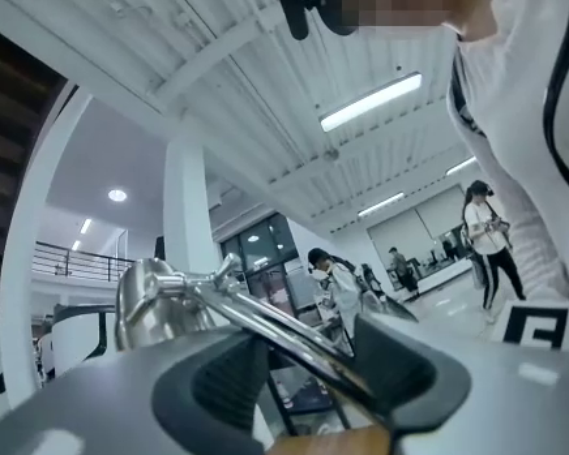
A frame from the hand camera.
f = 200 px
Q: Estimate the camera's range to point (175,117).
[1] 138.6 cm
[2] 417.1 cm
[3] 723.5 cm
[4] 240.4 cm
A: 1
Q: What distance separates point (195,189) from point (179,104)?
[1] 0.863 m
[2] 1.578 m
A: 1
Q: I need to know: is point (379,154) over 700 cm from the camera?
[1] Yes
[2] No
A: 2
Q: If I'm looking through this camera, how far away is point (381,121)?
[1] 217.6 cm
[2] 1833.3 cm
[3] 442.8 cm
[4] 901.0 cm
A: 1
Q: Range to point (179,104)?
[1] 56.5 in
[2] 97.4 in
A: 1
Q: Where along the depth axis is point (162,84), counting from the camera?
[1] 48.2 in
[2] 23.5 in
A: 1
